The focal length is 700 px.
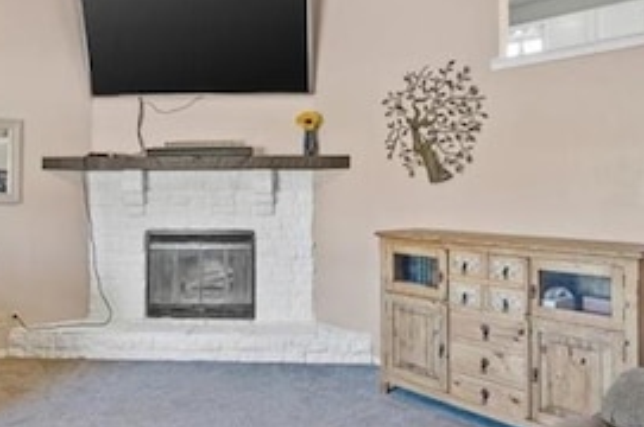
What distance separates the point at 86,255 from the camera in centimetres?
533

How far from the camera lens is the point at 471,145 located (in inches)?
167

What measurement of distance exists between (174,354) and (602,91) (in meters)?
3.22

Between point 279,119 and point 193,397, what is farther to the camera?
point 279,119

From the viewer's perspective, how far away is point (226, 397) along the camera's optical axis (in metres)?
4.12

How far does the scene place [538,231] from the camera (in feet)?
12.9

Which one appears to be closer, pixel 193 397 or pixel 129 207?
pixel 193 397

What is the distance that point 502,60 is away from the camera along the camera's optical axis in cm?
403

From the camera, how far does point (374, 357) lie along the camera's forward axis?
4892 millimetres

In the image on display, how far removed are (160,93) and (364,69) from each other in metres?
1.55

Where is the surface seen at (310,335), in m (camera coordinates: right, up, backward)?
(-0.09, -0.85, -4.95)

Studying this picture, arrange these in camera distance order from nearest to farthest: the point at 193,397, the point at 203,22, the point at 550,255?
the point at 550,255, the point at 193,397, the point at 203,22

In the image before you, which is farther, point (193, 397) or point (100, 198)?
point (100, 198)

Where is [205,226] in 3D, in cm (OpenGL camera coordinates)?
(-90, -9, -533)

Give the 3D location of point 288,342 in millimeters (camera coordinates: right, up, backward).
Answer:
(-243, -893, -4934)

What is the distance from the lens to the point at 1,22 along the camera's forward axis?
4881 mm

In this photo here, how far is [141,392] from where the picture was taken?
4182 mm

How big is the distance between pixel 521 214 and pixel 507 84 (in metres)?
0.75

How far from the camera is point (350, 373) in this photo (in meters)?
4.67

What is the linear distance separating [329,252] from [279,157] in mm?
798

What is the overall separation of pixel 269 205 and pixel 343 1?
1590mm

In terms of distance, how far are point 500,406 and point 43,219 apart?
11.4 feet

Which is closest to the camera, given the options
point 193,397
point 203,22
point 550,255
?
point 550,255
